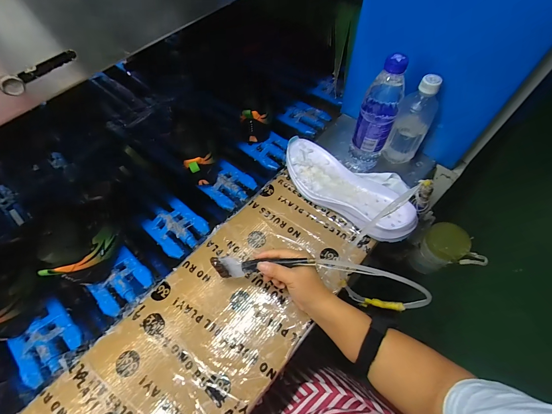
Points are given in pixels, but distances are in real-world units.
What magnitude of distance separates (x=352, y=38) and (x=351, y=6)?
0.054 metres

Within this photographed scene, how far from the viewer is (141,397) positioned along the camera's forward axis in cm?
38.2

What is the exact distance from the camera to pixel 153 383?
1.276 feet

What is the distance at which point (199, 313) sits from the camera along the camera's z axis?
436 mm

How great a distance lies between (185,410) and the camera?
37.3 cm

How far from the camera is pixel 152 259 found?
726 millimetres

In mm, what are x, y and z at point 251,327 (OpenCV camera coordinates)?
(-38, 187, 423)

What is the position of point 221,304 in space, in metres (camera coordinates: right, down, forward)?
(-0.088, 0.158, 0.443)

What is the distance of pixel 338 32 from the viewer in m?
0.597

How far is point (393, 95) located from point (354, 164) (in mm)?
175

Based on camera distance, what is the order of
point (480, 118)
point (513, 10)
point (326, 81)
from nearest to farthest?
point (513, 10) → point (480, 118) → point (326, 81)

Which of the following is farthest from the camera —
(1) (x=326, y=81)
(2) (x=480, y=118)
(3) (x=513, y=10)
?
(1) (x=326, y=81)

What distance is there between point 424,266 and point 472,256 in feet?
0.307

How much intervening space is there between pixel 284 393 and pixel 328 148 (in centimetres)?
51.4

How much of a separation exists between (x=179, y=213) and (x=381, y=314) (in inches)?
17.09

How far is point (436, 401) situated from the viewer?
32.6cm

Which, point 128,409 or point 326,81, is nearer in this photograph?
point 128,409

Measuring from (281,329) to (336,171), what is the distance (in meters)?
0.310

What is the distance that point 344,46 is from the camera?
0.595 metres

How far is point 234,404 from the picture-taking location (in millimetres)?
374

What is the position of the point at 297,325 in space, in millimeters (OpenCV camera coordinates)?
(33, 182, 421)

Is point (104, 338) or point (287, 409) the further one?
point (287, 409)

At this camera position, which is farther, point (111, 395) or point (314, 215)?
point (314, 215)
